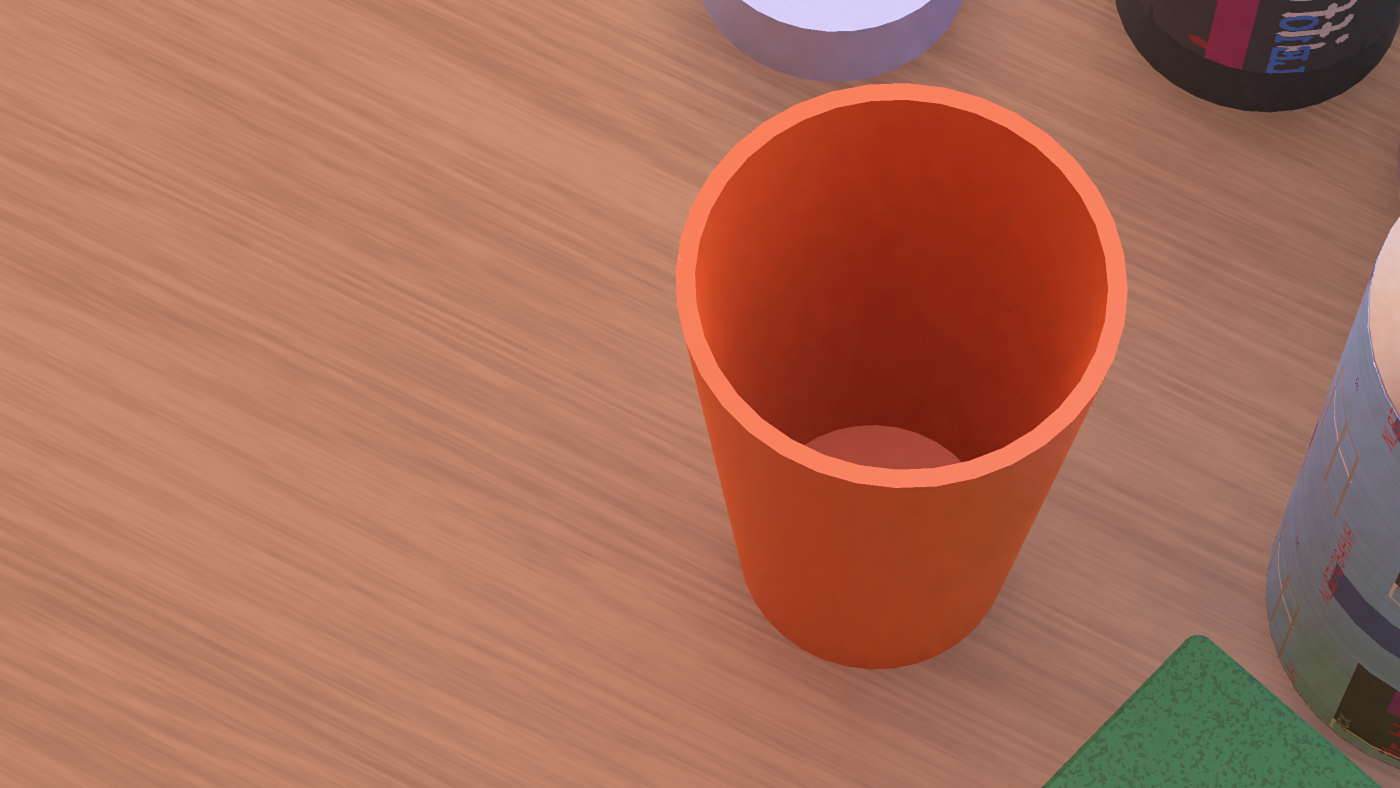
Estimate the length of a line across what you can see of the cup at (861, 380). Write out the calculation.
Actual size ≈ 6.7 cm
Edge pixels: (705, 419), (1124, 315)
Size in the image = √((1124 − 705)² + (419 − 315)²) = 432 px
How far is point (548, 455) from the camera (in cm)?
67.6
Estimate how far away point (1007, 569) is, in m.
0.64
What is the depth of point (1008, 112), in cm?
58.4
